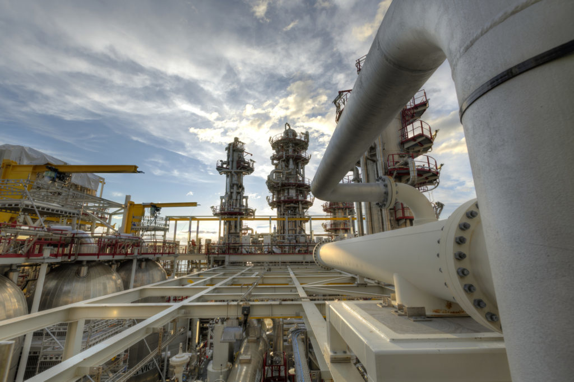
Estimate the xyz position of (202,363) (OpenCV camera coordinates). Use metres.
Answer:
(-3.95, 8.05, 11.27)

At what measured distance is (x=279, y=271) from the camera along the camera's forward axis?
33.0 ft

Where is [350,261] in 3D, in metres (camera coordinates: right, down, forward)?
(1.01, 1.13, 3.86)

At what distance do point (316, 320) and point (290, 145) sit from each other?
2208 centimetres

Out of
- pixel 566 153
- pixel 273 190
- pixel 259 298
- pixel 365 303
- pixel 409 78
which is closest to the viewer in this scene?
pixel 566 153

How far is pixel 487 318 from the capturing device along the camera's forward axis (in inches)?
54.8

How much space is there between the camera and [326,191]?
3.92 metres

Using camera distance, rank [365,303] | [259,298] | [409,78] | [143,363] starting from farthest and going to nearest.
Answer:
[143,363]
[259,298]
[365,303]
[409,78]

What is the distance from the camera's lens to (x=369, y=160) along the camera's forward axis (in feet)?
45.6

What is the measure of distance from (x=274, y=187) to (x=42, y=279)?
17495 millimetres

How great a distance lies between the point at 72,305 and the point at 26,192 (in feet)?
23.0

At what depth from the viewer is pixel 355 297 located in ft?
19.2

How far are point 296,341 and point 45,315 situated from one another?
4.12 m

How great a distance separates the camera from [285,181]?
22656 millimetres

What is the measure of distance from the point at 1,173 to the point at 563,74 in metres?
16.4

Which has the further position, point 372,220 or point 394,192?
point 372,220

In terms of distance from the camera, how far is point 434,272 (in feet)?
5.71

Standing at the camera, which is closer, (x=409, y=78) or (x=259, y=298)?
(x=409, y=78)

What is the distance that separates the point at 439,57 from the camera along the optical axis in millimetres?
1481

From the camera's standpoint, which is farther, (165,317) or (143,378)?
(143,378)

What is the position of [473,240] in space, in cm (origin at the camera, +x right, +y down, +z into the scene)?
(113, 30, 147)

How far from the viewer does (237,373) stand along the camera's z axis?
7.49m

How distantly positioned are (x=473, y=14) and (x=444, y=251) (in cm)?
128
